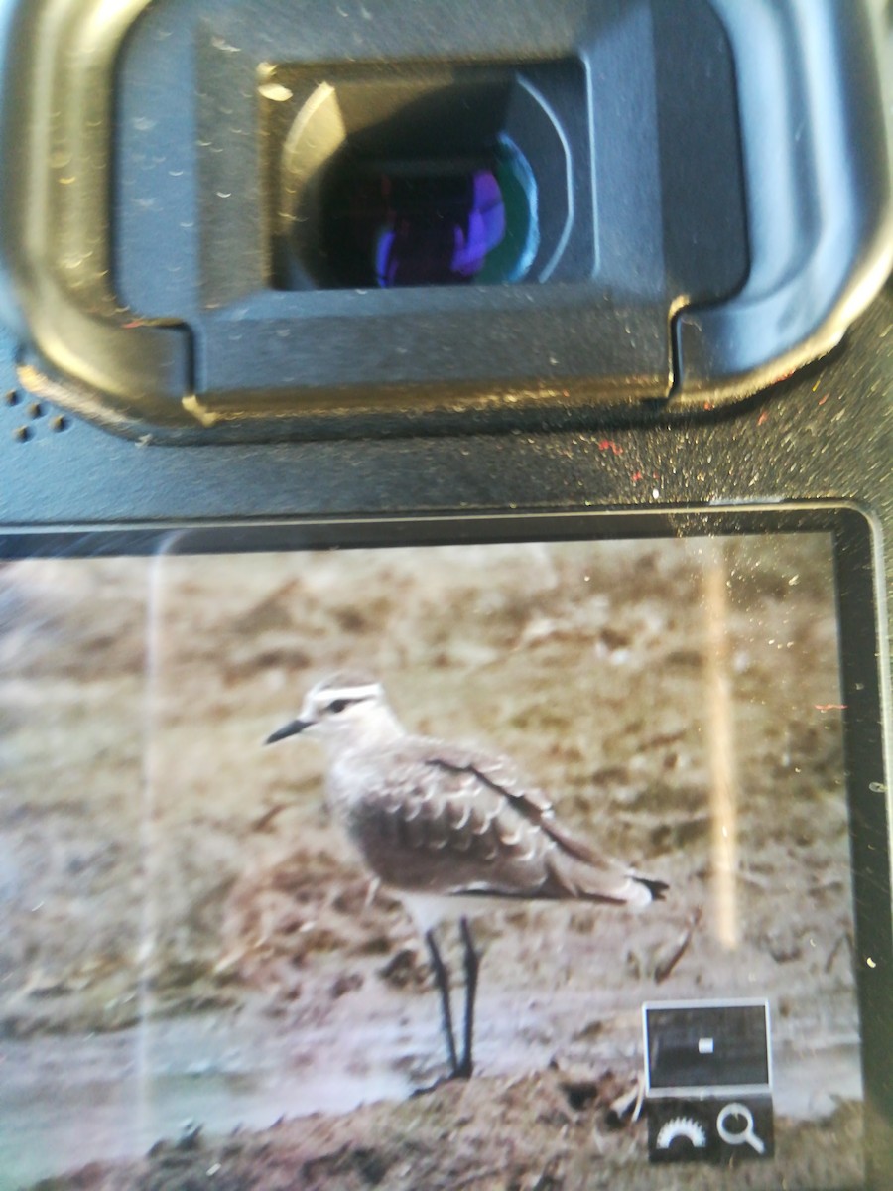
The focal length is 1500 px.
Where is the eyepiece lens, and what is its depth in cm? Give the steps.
Location: (431, 221)
Edges: (326, 226), (534, 214)
Apparent span = sqrt((534 - 326)**2 + (226 - 214)**2) = 208 px
Actual span ~ 1.5 cm
Depth = focal length * actual span / apparent span = 1500 * 1.5 / 208 = 10.8 cm
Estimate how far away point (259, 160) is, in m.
0.10
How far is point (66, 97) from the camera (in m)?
0.10
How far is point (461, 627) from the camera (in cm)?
10.3
